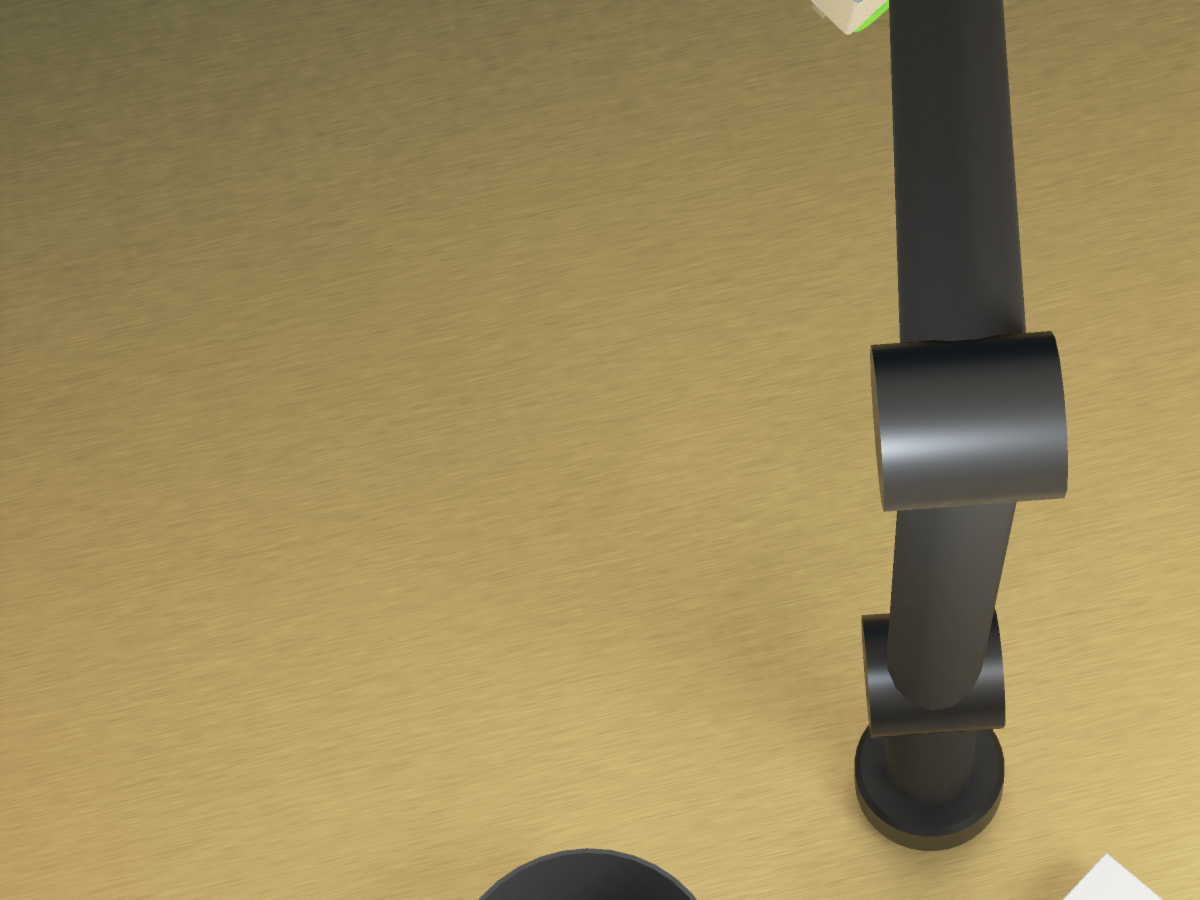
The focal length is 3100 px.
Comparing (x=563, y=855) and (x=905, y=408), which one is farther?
(x=563, y=855)

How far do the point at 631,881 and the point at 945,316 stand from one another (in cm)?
67.7

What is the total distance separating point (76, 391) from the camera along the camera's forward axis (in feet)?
7.210

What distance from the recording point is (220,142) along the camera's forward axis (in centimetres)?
228.4

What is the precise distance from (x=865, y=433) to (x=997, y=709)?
35.8cm

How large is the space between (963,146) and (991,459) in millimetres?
181

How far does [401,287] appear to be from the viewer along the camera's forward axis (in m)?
2.214

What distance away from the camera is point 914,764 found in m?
1.911

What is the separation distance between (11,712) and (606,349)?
48.0 centimetres

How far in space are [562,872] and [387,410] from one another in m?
0.396

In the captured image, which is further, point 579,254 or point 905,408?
point 579,254

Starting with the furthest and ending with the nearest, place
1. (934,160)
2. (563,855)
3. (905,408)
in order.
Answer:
(563,855), (934,160), (905,408)

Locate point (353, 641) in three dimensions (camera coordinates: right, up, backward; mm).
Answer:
(-167, -129, -2091)

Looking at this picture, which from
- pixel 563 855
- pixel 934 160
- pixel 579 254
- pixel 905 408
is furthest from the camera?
pixel 579 254

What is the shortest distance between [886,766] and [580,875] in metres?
0.209

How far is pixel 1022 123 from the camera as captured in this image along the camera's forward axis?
87.95 inches

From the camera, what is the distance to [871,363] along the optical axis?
1363 millimetres

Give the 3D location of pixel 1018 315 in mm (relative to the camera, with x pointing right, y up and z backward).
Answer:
(186, 60, -1377)

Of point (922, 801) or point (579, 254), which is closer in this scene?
point (922, 801)

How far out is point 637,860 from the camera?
1.903 metres

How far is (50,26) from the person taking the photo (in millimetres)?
2345

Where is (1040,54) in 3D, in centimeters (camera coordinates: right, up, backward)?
(32.2, 28.9, -226.0)

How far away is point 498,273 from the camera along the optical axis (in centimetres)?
221.3
